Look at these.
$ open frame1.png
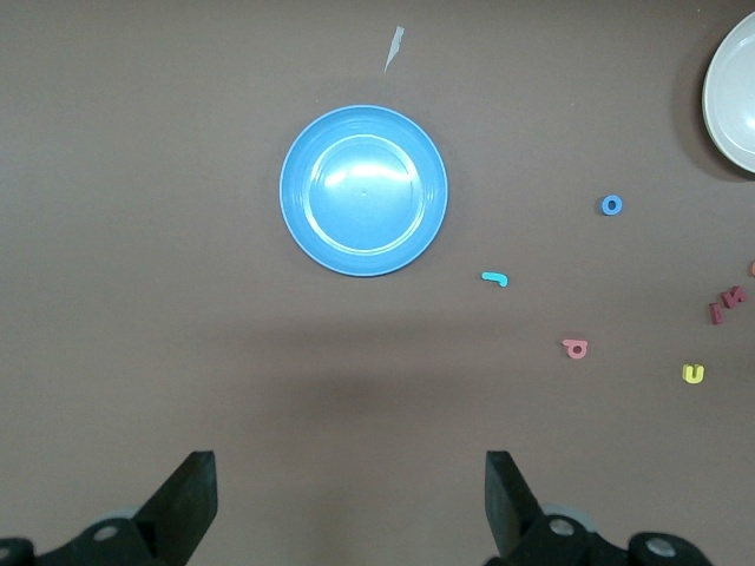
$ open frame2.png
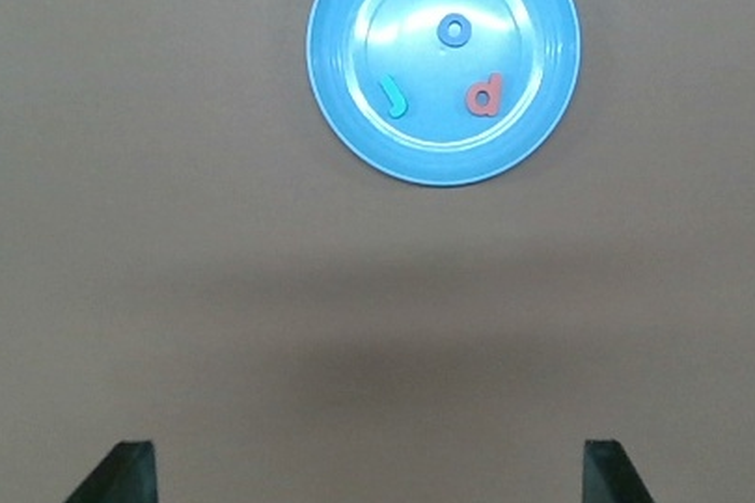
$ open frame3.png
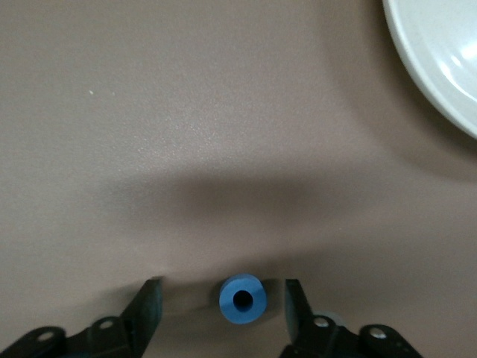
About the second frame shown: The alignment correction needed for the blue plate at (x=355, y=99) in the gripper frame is 0.037 m to the left and 0.091 m up.
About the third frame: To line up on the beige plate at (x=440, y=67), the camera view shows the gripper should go up.
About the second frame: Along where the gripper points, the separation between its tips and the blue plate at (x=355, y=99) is 0.383 m.
